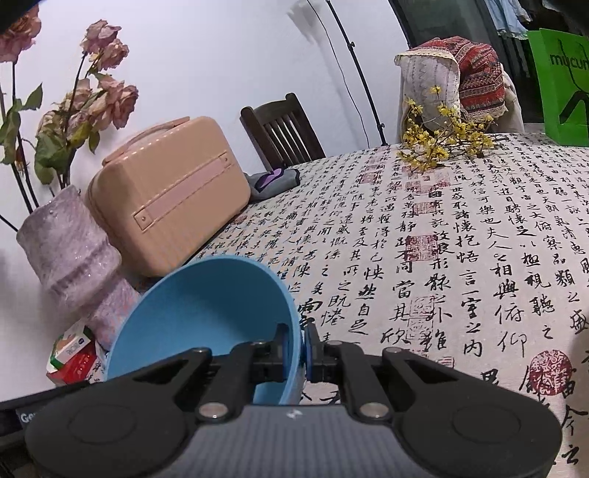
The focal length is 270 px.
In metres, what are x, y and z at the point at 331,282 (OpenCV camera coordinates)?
(0.040, 0.019, 0.309)

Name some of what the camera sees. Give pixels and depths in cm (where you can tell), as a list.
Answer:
- calligraphy-print cloth [442, 257]: 26.6 cm
- green bag [563, 85]
- peach case [166, 199]: 44.9 cm
- grey pouch [272, 182]: 66.8 cm

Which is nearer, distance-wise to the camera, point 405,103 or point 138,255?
point 138,255

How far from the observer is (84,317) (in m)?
0.33

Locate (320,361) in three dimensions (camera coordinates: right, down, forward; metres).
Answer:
(0.009, 0.035, 0.096)

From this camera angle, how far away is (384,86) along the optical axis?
1.46 m

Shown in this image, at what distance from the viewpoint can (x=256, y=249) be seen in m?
0.45

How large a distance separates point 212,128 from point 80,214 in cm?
34.6

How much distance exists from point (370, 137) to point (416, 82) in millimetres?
867

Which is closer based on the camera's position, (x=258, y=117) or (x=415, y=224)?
(x=415, y=224)

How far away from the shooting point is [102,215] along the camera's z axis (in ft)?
1.29

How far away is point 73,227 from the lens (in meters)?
0.28

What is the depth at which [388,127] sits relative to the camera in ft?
5.29

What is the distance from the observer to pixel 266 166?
997 mm

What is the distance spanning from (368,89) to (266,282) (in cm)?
177.8

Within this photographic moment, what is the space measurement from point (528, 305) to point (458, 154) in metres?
0.42

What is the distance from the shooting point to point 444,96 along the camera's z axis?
2.476ft

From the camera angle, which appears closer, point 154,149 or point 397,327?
point 397,327
